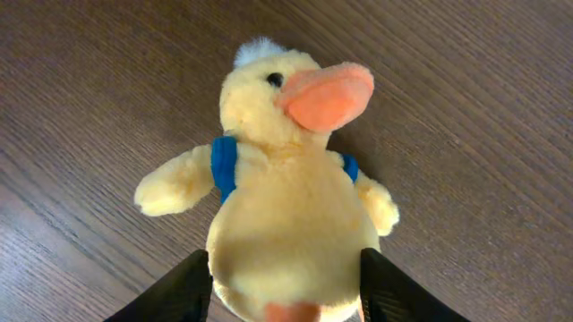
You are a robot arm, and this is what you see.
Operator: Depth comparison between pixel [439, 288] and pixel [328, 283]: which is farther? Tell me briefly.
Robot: Pixel [439, 288], it's more distant.
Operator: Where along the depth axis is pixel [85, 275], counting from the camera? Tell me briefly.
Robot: Approximately 15.2 centimeters.
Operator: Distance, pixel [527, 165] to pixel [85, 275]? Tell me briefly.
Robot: Roughly 25.0 centimeters in a straight line.
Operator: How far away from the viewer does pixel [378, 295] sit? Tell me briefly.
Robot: Estimated at 7.7 centimeters.
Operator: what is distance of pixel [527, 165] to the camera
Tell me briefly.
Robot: Around 16.3 centimeters.
